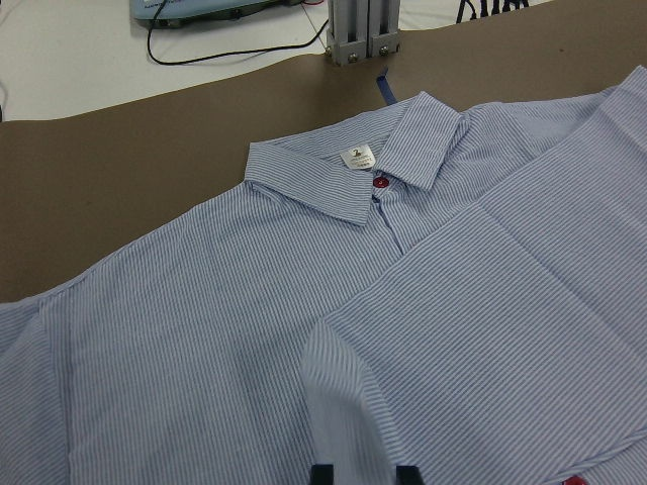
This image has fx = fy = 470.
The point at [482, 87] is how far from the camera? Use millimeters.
438 mm
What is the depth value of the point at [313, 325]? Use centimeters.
31.0 cm
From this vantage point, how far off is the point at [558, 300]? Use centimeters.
31.1 cm
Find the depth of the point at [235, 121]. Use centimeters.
42.9 cm
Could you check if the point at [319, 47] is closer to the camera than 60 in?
yes
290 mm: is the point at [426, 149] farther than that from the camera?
yes
